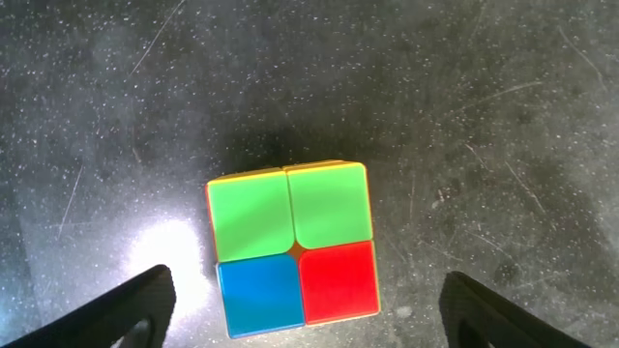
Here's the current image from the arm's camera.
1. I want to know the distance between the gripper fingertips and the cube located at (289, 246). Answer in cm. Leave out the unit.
1.1
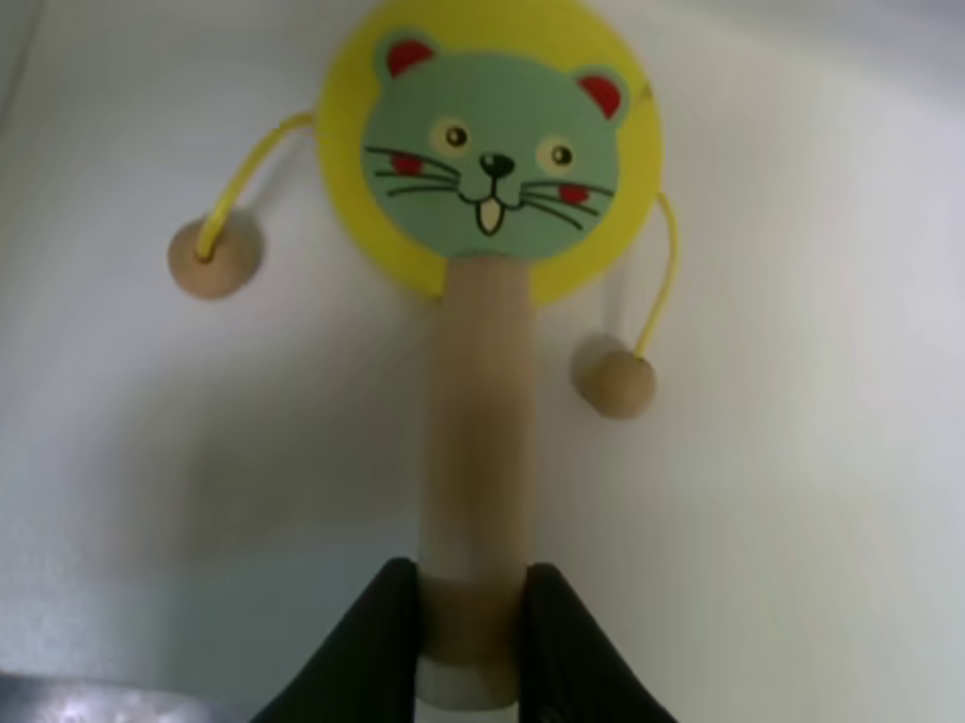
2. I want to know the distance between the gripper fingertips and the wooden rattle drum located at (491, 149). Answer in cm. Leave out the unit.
6.4
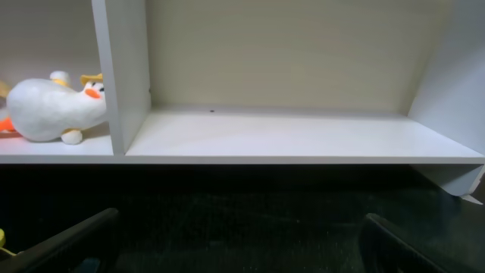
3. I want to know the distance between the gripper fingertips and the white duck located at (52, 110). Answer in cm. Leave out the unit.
30.1
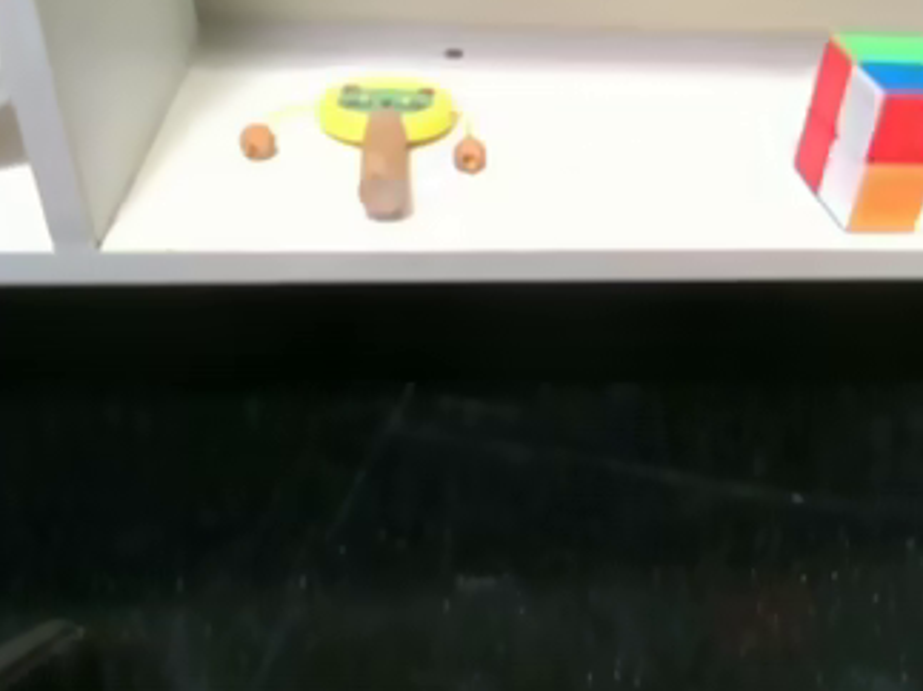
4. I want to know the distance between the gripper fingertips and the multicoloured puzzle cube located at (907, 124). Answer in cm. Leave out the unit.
24.2
